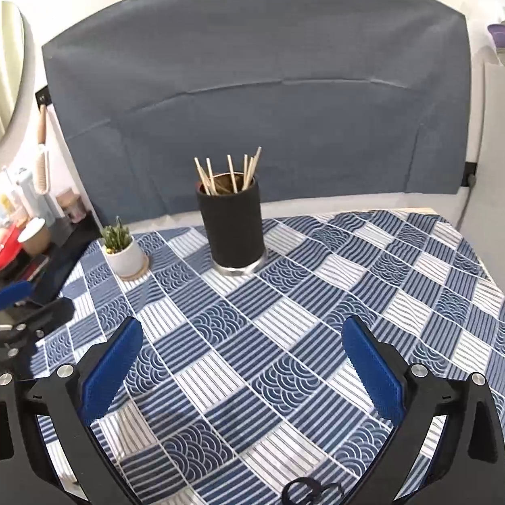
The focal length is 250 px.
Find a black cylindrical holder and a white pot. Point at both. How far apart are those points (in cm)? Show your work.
Black cylindrical holder: at (231, 216), depth ≈ 39.2 cm
White pot: at (126, 263), depth ≈ 46.6 cm
Gap across the image ≈ 23.0 cm
Depth gap = 46.6 - 39.2 = 7.4 cm
Distance = sqrt(gap across the image^2 + depth gap^2) = sqrt(23.0^2 + 7.4^2) = 24.2 cm
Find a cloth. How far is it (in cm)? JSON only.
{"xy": [243, 389], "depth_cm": 29.2}
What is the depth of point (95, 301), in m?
0.454
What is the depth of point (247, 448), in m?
0.226
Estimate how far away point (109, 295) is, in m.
0.465
